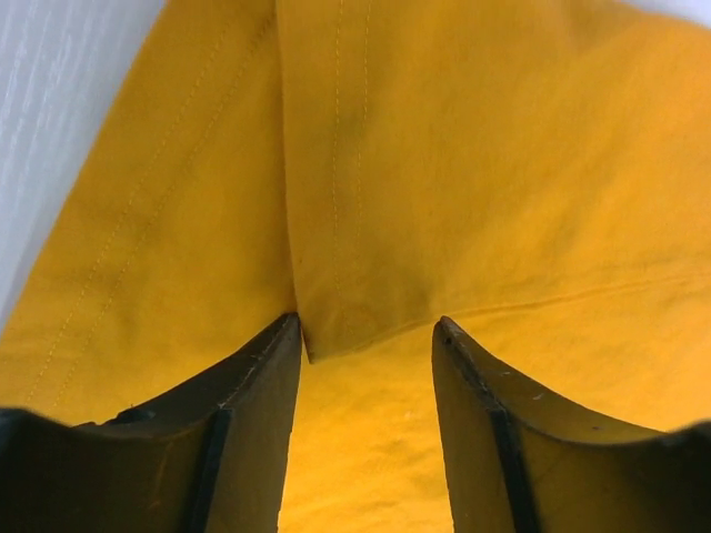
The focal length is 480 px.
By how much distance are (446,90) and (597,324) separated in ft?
0.370

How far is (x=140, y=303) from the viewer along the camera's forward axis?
0.456ft

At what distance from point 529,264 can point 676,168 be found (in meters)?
0.060

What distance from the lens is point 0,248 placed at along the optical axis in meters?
0.124

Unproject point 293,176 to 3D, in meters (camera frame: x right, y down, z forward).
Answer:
(-0.017, -0.025, 0.133)

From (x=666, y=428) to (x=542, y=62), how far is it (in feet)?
0.622

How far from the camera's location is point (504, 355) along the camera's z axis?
0.181m

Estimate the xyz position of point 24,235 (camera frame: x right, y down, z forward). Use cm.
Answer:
(-8.5, -0.8, 12.4)

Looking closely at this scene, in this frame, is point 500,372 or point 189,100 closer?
point 500,372

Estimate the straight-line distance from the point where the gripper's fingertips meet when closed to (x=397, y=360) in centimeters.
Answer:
2.9

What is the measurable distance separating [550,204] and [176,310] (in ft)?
0.404

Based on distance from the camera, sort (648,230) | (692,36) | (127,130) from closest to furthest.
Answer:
(127,130) < (692,36) < (648,230)

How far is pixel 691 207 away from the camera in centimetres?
17.1

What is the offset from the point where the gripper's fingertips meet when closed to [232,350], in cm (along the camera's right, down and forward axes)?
(-4.1, 0.7, 0.3)

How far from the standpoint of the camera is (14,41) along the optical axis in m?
0.106

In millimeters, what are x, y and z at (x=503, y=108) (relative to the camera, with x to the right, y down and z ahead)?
(43, -46, 139)

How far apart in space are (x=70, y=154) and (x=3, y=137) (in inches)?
0.55

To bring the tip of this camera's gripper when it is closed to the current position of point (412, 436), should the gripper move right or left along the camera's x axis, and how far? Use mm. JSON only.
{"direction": "right", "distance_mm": 20}

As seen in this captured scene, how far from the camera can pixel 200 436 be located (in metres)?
0.064

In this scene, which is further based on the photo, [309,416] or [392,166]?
[309,416]

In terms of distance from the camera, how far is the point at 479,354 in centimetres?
10.8

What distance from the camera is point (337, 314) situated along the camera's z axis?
15.6 cm

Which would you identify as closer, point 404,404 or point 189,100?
point 189,100

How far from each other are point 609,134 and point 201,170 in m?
0.125

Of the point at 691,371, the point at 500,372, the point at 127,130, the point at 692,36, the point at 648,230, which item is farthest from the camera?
the point at 691,371

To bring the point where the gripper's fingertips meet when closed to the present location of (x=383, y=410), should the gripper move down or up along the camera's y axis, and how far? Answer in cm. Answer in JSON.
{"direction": "down", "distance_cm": 3.4}

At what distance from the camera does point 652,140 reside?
0.155 m
